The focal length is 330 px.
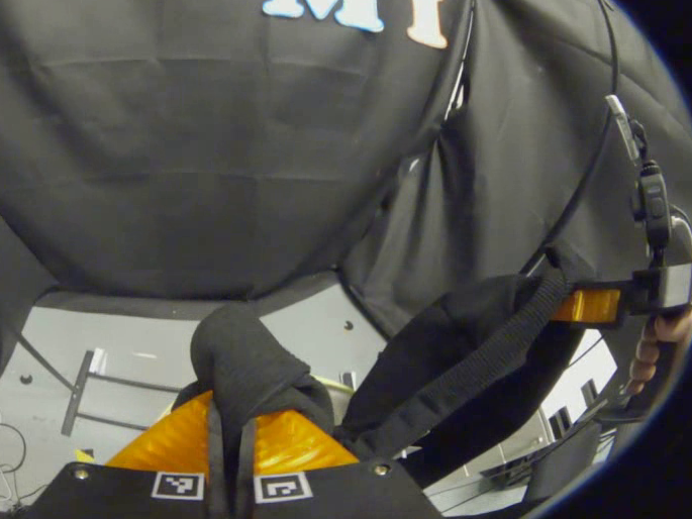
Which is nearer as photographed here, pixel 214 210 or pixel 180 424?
pixel 180 424

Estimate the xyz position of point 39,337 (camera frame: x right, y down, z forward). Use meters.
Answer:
(-0.895, 0.320, 0.630)

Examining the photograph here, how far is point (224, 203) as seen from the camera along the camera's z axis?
772 millimetres

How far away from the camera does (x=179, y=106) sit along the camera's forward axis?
576mm

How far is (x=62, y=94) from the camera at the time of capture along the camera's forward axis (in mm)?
423

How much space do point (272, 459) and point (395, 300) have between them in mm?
1079

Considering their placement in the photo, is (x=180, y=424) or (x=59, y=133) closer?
(x=180, y=424)

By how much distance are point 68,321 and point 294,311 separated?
766 millimetres

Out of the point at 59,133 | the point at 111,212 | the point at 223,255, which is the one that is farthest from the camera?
the point at 223,255

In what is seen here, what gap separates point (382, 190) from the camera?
3.183 feet

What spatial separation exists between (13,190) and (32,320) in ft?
1.68

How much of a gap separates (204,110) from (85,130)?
30.2 centimetres

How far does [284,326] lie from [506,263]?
75.9 centimetres

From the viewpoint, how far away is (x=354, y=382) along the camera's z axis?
967 millimetres

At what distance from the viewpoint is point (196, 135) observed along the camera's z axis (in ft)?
2.08

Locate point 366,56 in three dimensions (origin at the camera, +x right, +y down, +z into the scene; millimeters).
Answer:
(100, -559, 663)

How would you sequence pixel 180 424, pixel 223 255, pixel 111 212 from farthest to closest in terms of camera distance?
pixel 223 255
pixel 111 212
pixel 180 424

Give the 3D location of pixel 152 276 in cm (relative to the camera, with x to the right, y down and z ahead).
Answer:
(-58.2, 6.9, 85.0)

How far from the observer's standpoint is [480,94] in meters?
0.79

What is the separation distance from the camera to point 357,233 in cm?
106.1

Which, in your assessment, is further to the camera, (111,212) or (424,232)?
(424,232)

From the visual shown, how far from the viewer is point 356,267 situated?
3.590 feet

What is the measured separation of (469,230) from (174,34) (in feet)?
3.33
